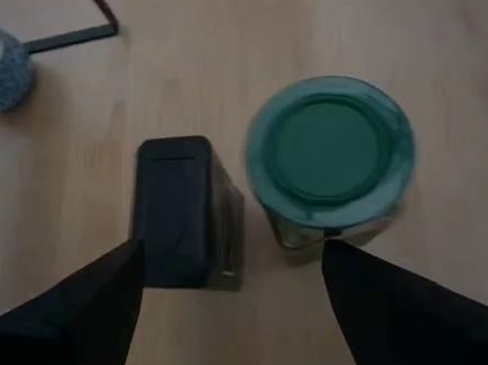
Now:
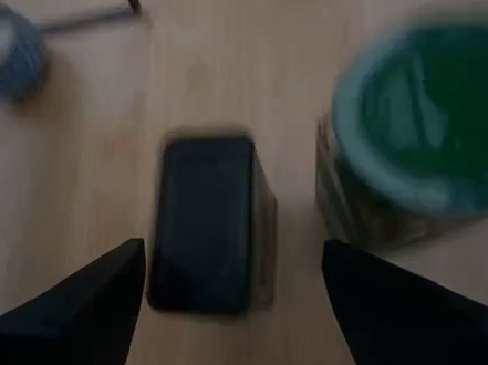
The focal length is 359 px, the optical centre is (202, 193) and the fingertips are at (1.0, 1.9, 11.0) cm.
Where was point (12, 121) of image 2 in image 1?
[2, 133]
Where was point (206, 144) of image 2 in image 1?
[173, 147]
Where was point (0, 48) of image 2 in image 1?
out of view
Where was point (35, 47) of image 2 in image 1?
[24, 63]
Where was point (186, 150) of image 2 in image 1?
[155, 149]
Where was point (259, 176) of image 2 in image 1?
[218, 171]
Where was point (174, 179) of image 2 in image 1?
[146, 176]
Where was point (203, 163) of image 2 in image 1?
[170, 163]
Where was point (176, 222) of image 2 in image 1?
[150, 215]
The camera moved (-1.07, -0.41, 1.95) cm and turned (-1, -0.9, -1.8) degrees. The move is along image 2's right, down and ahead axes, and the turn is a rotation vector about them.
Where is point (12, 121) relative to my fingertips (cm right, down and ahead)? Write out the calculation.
In image 1: (2, 133)
Lens distortion: small
Corrected for the turn = (2, 133) rotated by (1, 0.9, 1.8) degrees = (11, 121)
Shift in x = 11 - 12 = -1 px, too small to triangulate
Estimated depth ~ 25.0 cm
Right of the camera = (x - centre x) * depth / focal length = (12 - 202) * 25.0 / 359 = -13.2 cm
Down from the camera = (y - centre y) * depth / focal length = (121 - 193) * 25.0 / 359 = -5.0 cm
Offset = (right, down, depth) - fingertips = (-13.2, -5.0, 25.0) - (1.0, 1.9, 11.0) = (-14.2, -6.9, 14.0) cm
Between the fingers? no
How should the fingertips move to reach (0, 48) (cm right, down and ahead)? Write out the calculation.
In image 1: out of view, so can't triangulate
Estimated depth ~ 22.7 cm
Right of the camera ~ -12.9 cm
Down from the camera ~ -9.3 cm
Offset = (right, down, depth) - fingertips = (-12.9, -9.3, 22.7) - (1.0, 1.9, 11.0) = (-13.9, -11.2, 11.7) cm
Between the fingers? no
